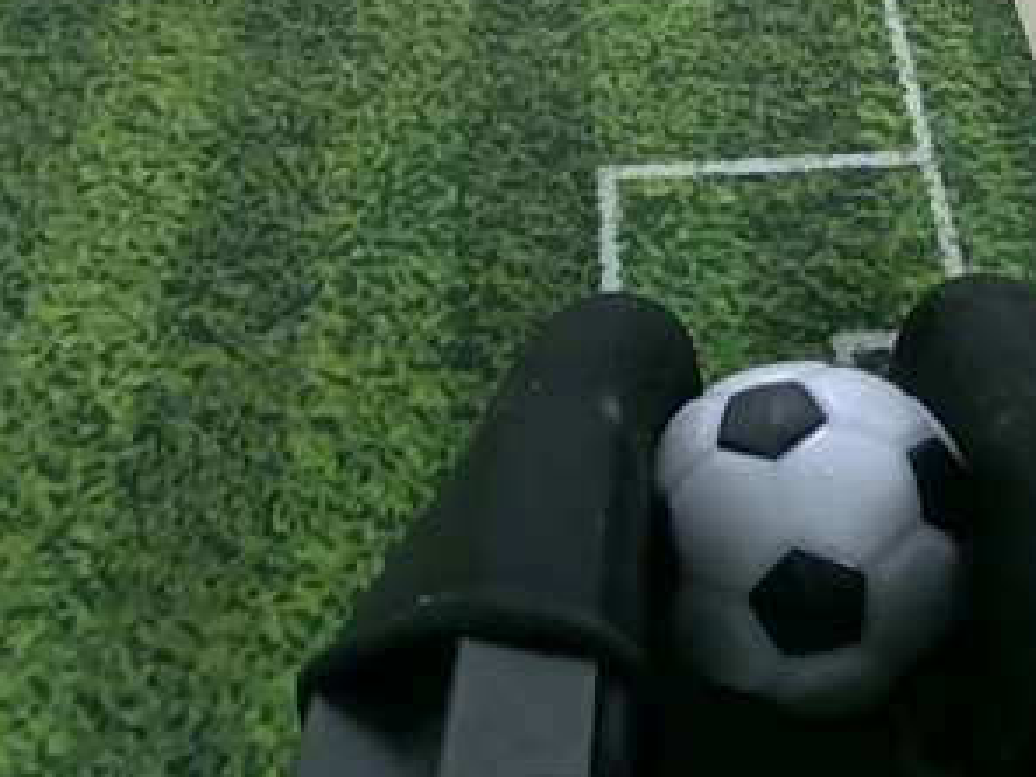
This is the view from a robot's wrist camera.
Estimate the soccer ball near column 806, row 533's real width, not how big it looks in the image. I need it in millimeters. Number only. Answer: 16
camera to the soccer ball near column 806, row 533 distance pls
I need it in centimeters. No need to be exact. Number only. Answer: 8
